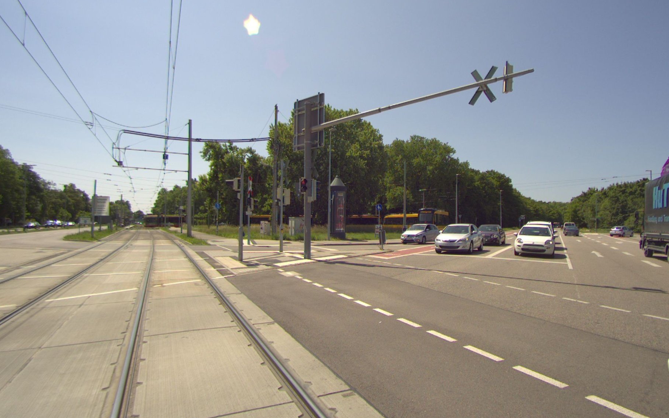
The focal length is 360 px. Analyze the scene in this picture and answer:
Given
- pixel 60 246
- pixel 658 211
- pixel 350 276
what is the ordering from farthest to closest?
pixel 60 246 > pixel 658 211 > pixel 350 276

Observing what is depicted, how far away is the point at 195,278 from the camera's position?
9383 mm

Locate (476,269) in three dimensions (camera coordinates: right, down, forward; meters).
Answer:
(4.37, 1.77, 11.16)

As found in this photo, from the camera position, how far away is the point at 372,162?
5204 centimetres

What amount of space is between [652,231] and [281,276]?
17.7 metres

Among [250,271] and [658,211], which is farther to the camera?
[658,211]

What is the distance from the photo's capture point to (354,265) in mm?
12017

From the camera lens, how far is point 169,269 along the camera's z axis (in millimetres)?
10881

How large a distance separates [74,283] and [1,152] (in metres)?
96.7

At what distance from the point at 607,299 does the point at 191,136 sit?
2715 centimetres

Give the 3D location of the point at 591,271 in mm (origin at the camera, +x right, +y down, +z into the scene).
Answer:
(8048, 1876, 11423)

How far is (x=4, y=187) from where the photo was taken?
77.3 m

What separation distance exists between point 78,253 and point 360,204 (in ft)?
161

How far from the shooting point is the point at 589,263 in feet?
44.5

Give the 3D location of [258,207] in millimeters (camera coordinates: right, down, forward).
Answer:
(-14924, -216, 71140)

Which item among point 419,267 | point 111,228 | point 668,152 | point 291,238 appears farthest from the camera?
point 668,152

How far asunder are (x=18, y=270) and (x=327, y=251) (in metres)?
11.3

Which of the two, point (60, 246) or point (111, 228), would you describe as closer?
point (60, 246)

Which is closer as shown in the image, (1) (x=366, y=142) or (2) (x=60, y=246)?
(2) (x=60, y=246)

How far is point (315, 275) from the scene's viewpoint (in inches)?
378

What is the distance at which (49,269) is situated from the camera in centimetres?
1065

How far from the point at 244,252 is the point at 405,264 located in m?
7.70

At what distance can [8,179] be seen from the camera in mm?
75117
